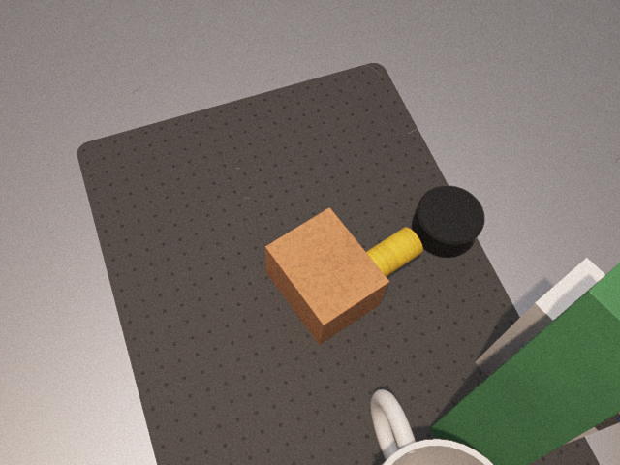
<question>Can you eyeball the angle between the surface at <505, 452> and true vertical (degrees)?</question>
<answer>15</answer>
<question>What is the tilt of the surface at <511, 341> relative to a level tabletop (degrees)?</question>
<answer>90</answer>
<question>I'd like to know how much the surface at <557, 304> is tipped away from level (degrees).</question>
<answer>0</answer>
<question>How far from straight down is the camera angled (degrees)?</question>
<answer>27</answer>
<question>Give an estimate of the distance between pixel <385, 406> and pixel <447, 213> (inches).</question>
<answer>6.4</answer>
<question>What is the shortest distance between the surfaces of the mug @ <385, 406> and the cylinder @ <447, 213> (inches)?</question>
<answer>4.8</answer>
